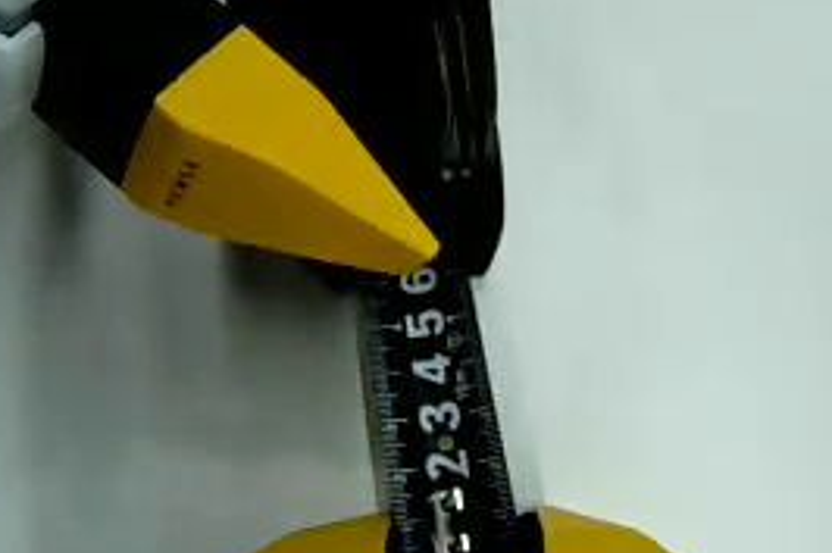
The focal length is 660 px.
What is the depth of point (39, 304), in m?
0.157
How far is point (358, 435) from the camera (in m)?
0.138
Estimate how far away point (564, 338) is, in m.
0.142
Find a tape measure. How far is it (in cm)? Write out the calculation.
Position in the image: (433, 413)
Endpoints: (374, 437), (494, 413)
Size in the image = √((494 - 374)² + (437 - 413)²) = 122 px
Actual size ≈ 2.2 cm
Distance from the camera = focal length · actual size / size in the image = 660 · 2.2 / 122 = 11.9 cm
